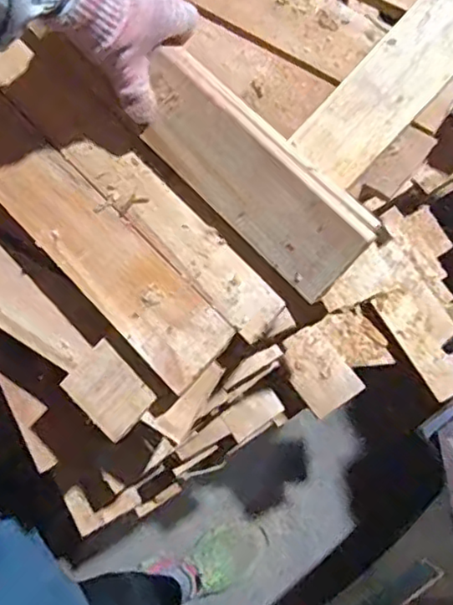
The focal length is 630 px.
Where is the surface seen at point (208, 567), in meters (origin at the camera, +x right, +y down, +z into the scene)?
(-0.037, 0.514, 1.269)

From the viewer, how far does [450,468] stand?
0.51 meters

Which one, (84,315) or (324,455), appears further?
(324,455)

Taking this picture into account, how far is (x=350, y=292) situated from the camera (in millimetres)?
636

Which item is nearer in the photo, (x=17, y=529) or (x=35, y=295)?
(x=35, y=295)

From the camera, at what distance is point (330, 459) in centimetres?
132.1

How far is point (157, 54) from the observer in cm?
52.5

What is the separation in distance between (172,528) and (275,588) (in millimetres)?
235

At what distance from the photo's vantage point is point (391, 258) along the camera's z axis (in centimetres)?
83.2

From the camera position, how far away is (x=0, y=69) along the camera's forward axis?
0.59 meters

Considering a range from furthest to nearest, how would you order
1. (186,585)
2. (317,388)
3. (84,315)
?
(186,585)
(317,388)
(84,315)

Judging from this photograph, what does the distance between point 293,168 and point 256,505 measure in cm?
97.7

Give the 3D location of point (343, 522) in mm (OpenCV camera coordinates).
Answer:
(238, 449, 1344)

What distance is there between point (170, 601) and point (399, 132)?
84.4cm

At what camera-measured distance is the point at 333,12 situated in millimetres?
615

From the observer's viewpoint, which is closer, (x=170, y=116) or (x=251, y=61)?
(x=170, y=116)

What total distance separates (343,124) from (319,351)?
0.33 m

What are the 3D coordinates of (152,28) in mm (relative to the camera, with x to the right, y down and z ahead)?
(-60, -222, 500)

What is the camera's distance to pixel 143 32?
19.43 inches

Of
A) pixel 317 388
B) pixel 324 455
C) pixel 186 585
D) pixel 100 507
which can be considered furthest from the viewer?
pixel 324 455

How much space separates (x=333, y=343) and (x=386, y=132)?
338 mm

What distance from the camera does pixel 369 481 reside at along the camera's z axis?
1369 millimetres

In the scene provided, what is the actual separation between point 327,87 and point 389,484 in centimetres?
97.5
